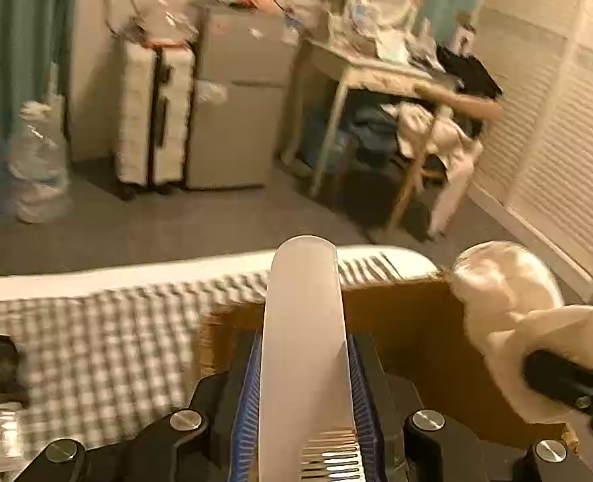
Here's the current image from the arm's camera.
- Okay, the pale comb seen at [314, 423] versus the cardboard box seen at [405, 317]: which one's closer to the camera?
- the pale comb
- Okay, the checked bedspread seen at [105, 334] versus point [124, 102]: which one's closer to the camera?
- the checked bedspread seen at [105, 334]
- Okay, point [39, 165] versus point [563, 68]: which one's closer to the camera?
- point [39, 165]
- Okay, point [91, 239] versus point [327, 21]: which one's closer to the camera?
- point [91, 239]
- Okay, point [231, 145] versus point [288, 169]: which one's closer to the camera?
- point [231, 145]
- The cardboard box seen at [405, 317] to the checked bedspread seen at [105, 334], how far?
- 0.30 m
- Give the 3D distance separating the pale comb seen at [314, 423] and point [563, 68].
- 2.28 m
